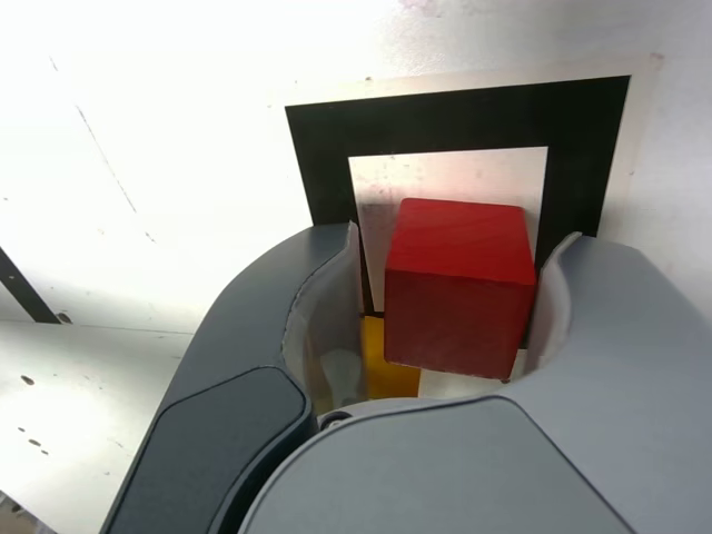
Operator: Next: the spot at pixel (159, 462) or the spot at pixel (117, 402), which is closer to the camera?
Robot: the spot at pixel (159, 462)
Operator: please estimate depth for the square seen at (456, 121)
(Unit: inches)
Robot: 5.1 inches
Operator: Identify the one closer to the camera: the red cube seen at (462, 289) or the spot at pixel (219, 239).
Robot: the red cube seen at (462, 289)
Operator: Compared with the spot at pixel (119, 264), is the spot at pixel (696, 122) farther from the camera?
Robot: no
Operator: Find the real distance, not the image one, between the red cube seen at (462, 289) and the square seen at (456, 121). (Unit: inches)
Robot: 2.0 inches
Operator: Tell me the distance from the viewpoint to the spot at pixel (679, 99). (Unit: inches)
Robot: 4.4 inches
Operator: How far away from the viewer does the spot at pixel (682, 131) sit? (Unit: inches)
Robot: 4.6 inches
